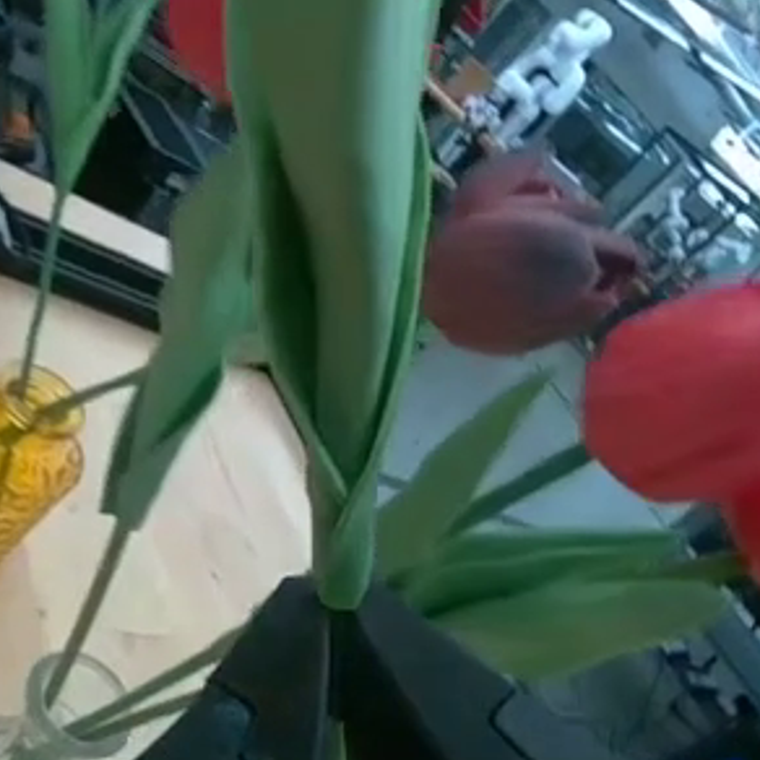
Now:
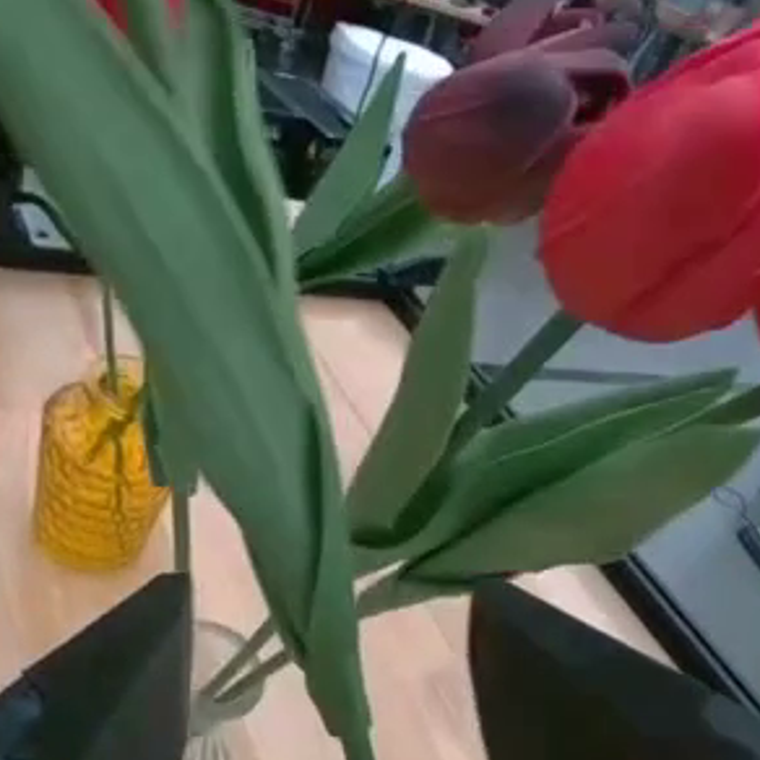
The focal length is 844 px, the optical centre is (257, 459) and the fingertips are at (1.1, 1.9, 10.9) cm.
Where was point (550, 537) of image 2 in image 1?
[491, 643]
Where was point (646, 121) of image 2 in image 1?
[714, 320]
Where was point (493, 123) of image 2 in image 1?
[520, 270]
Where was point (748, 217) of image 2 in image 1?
out of view
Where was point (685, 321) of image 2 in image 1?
[695, 491]
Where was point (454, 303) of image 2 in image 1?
[493, 421]
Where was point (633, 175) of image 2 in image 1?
[701, 364]
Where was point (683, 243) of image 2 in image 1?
[727, 432]
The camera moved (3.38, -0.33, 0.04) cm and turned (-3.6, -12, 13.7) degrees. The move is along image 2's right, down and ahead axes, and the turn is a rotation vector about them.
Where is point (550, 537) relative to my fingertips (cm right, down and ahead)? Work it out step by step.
In image 1: (491, 643)
Lens distortion: small
Without the rotation = (491, 643) rotated by (3.6, 12, -13.7) degrees = (726, 515)
Parallax in x = 726 - 550 = 176 px
Pixels from centre = 726 - 257 = 469 px
Depth = (focal length * move right - pixels from centre * move ahead) / parallax = (844 * 3.38 - 469 * 0.04) / 176 = (2852.72 - 18.76) / 176 = 2833.96 / 176 = 16.1 cm
Right of the camera = (x - centre x) * depth / focal length = (550 - 257) * 16.1 / 844 = 5.6 cm
Down from the camera = (y - centre y) * depth / focal length = (537 - 459) * 16.1 / 844 = 1.5 cm
Offset = (right, down, depth) - fingertips = (5.6, 1.5, 16.1) - (1.1, 1.9, 10.9) = (4.5, -0.4, 5.2) cm
Would the fingertips close on that exact spot? no
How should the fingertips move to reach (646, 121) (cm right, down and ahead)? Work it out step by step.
In image 1: (714, 320)
Lens distortion: small
Without the rotation = (714, 320) rotated by (3.6, 12, -13.7) degrees = (921, 94)
Parallax in x = 921 - 646 = 275 px
Pixels from centre = 921 - 257 = 664 px
Depth = (focal length * move right - pixels from centre * move ahead) / parallax = (844 * 3.38 - 664 * 0.04) / 275 = (2852.72 - 26.56) / 275 = 2826.16 / 275 = 10.3 cm
Right of the camera = (x - centre x) * depth / focal length = (646 - 257) * 10.3 / 844 = 4.7 cm
Down from the camera = (y - centre y) * depth / focal length = (121 - 459) * 10.3 / 844 = -4.1 cm
Offset = (right, down, depth) - fingertips = (4.7, -4.1, 10.3) - (1.1, 1.9, 10.9) = (3.6, -6.0, -0.6) cm
Would the fingertips close on that exact spot? no
